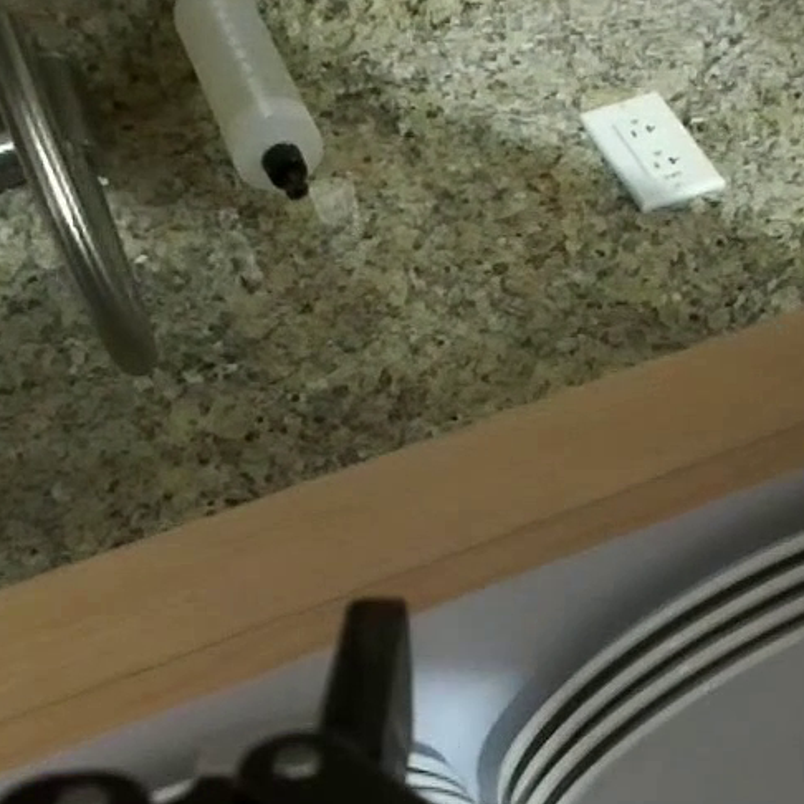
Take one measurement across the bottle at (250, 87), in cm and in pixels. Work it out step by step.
True span ≈ 5.9 cm
Opposite edges: (211, 107), (287, 70)
Span in the image = √((287 − 211)² + (107 − 70)²) = 85 px
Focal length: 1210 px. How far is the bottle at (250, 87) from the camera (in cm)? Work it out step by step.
Depth = focal length × true span ÷ span in the image = 1210 × 5.9 ÷ 85 = 84.0 cm
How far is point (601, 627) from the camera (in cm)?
45.2
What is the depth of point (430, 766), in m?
0.46
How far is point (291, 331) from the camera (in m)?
0.81
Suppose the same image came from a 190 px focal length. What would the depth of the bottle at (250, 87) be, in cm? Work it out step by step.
Depth = focal length × true span ÷ span in the image = 190 × 5.9 ÷ 85 = 13.2 cm
